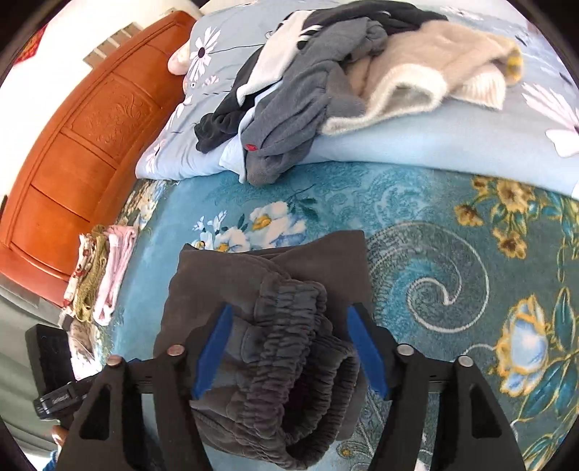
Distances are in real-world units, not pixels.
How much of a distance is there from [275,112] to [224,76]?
551 millimetres

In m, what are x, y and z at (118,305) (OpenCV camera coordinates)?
(-0.465, 0.156, 0.462)

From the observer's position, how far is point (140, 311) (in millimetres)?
388

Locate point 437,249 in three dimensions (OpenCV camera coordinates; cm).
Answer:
(13.5, 0.1, 16.9)

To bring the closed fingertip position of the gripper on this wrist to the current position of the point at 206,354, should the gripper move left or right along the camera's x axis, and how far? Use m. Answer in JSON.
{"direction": "left", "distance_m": 0.032}

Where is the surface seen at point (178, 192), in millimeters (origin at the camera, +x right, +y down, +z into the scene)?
(-275, -138, 492)

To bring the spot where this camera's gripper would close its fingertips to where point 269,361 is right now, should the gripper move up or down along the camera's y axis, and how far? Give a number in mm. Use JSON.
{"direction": "down", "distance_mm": 32}

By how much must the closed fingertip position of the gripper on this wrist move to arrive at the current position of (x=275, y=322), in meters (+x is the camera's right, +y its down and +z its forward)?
(-0.009, 0.012, 0.009)

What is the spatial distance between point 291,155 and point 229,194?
0.527ft

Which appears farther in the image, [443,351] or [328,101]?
[328,101]

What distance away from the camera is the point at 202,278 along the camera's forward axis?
193 mm

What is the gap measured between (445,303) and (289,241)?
18.0 centimetres

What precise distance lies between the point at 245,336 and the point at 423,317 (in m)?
0.14

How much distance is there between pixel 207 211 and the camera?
1.266ft

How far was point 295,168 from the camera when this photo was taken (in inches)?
11.98

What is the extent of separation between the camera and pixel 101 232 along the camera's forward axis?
20.05 inches

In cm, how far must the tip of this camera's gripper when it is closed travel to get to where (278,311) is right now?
1.5

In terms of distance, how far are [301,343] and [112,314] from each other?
2.103 feet

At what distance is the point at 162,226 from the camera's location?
469 millimetres

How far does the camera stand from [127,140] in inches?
28.88

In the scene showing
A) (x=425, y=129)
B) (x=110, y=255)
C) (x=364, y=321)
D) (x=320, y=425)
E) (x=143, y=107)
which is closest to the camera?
(x=364, y=321)

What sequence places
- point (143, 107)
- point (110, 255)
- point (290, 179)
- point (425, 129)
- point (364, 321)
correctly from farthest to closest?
point (143, 107), point (110, 255), point (290, 179), point (425, 129), point (364, 321)

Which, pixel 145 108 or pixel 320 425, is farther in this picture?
pixel 145 108

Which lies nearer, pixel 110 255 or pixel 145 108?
pixel 110 255

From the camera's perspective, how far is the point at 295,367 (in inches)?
4.61

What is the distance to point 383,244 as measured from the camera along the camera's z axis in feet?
0.65

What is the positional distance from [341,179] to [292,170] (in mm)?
84
